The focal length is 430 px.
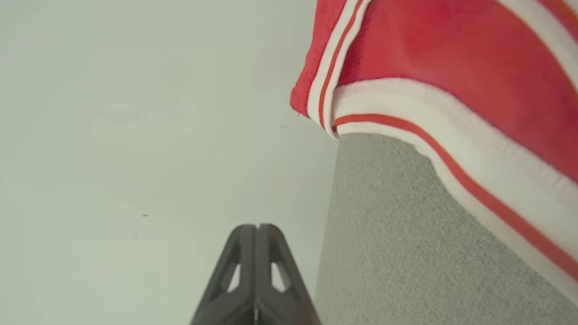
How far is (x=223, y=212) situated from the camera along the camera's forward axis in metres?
0.576

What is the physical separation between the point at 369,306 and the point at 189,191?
12.16 inches

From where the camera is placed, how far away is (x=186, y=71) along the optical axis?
20.67 inches

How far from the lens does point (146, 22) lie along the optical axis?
1.633 feet

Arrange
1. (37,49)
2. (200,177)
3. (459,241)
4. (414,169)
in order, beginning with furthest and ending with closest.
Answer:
1. (200,177)
2. (37,49)
3. (414,169)
4. (459,241)

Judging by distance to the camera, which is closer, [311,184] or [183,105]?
[183,105]

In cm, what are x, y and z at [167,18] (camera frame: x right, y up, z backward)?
(-14.3, 16.9, -50.3)

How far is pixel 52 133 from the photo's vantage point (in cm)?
50.4

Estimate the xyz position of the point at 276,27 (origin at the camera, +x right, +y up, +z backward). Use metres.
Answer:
(-0.016, 0.165, -0.530)

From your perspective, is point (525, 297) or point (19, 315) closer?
point (525, 297)

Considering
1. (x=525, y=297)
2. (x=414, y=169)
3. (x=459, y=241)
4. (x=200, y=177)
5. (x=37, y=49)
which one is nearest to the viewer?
(x=525, y=297)

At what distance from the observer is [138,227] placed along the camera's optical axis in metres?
0.553

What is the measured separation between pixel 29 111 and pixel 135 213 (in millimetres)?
174

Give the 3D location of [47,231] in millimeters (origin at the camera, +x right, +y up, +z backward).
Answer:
(-319, -90, -538)

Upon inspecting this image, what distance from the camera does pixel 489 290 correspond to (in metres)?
0.193

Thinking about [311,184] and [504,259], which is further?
[311,184]

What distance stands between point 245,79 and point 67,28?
211mm

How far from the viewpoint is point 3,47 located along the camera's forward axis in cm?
46.5

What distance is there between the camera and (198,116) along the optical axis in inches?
21.27

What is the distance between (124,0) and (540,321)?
0.495 metres

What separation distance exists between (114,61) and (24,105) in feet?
0.391

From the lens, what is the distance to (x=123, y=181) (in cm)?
53.3

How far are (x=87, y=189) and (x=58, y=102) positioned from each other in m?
0.113
